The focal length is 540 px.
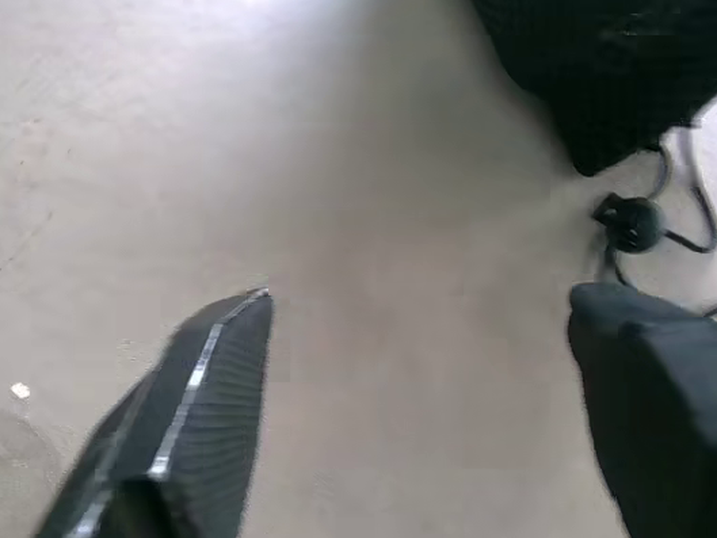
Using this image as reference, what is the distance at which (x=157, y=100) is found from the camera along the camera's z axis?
215 millimetres

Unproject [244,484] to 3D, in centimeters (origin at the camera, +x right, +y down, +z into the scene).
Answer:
(-1.7, 3.2, 8.1)

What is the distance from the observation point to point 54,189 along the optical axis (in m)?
0.189

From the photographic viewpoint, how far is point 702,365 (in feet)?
0.215

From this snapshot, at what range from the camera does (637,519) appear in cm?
7.4

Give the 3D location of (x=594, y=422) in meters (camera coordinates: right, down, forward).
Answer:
(0.039, 0.025, 0.088)

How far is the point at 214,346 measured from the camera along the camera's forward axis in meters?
0.073

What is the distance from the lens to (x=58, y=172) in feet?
0.632

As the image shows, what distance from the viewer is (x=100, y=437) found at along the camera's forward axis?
65 mm

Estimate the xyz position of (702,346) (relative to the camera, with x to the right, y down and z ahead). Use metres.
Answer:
(0.043, 0.010, 0.067)

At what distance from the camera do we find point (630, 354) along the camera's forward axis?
0.073m

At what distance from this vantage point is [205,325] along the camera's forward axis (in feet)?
0.256
